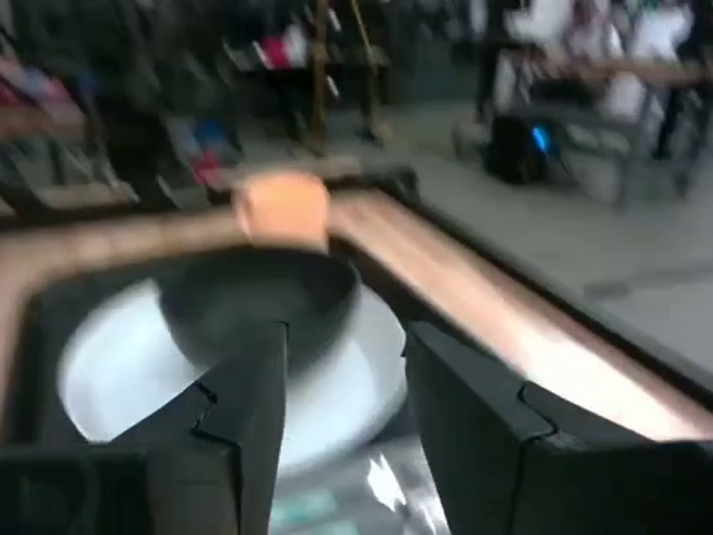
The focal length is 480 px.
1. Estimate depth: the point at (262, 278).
0.417 m
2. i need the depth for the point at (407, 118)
5.394 m
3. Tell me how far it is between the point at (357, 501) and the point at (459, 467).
0.214 m
